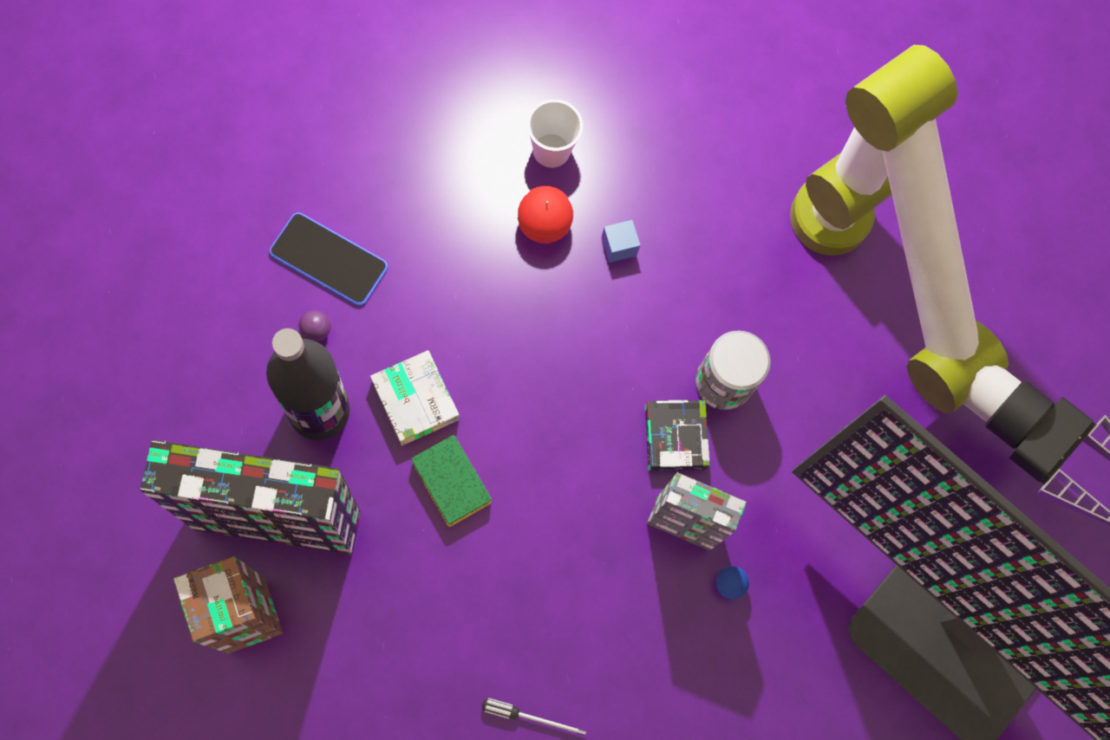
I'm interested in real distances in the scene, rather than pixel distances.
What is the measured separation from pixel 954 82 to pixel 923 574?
1.794 feet

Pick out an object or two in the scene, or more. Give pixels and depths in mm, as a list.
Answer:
- block (620, 241): 1698 mm

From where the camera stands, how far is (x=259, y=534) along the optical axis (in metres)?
1.55

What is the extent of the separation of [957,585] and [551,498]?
19.29 inches

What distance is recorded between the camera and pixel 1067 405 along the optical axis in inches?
62.19

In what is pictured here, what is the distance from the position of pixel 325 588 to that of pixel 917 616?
2.366ft

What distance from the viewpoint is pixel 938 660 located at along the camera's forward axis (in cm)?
161.2

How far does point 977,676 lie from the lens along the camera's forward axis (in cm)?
161.0

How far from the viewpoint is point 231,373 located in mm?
1661

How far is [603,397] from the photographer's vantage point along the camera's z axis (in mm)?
1683

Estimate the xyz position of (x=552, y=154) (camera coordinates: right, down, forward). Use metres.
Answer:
(-0.003, -0.276, 1.702)

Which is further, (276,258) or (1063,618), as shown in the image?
(276,258)

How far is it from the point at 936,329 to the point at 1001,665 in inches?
16.52

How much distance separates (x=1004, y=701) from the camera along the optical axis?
5.262ft

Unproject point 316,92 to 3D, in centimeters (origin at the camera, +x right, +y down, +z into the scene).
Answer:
(-31.7, -37.0, 176.9)

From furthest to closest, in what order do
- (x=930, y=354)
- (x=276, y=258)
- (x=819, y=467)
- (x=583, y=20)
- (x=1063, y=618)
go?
(x=583, y=20) → (x=276, y=258) → (x=930, y=354) → (x=819, y=467) → (x=1063, y=618)

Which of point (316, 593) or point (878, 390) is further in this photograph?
point (878, 390)

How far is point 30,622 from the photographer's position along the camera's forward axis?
156.8cm
